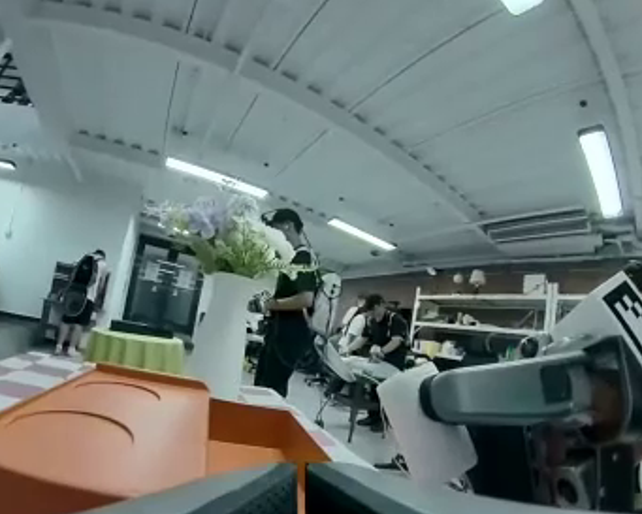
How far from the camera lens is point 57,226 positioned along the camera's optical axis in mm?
3367

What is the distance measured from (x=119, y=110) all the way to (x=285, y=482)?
3799 mm

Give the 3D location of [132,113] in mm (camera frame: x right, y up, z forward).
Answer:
(-2002, 1688, 2736)

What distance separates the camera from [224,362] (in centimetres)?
42.0

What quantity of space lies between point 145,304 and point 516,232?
219.12 inches

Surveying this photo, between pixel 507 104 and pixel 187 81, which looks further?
pixel 187 81

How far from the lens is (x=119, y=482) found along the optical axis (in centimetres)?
8.7

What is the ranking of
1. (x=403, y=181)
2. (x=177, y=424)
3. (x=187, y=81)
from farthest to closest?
(x=403, y=181) > (x=187, y=81) > (x=177, y=424)

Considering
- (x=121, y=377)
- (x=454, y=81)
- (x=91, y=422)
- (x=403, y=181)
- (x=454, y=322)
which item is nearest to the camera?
(x=91, y=422)

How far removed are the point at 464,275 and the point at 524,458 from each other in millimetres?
4545

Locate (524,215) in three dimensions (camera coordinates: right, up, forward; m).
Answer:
(2.507, 0.612, 3.249)

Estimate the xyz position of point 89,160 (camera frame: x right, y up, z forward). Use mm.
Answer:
(-3315, 1599, 3481)

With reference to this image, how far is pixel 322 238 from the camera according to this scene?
4666mm

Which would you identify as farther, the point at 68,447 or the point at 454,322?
the point at 454,322

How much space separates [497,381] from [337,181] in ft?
12.311

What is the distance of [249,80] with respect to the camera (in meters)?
2.063

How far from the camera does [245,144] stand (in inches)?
126.54

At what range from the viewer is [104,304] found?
3.584 meters

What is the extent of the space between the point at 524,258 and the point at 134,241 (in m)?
5.985

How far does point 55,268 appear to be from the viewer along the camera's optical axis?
10.702 ft

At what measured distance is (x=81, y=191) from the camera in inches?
142.95

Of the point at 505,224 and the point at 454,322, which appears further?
the point at 454,322

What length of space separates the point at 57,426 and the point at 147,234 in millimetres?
5109
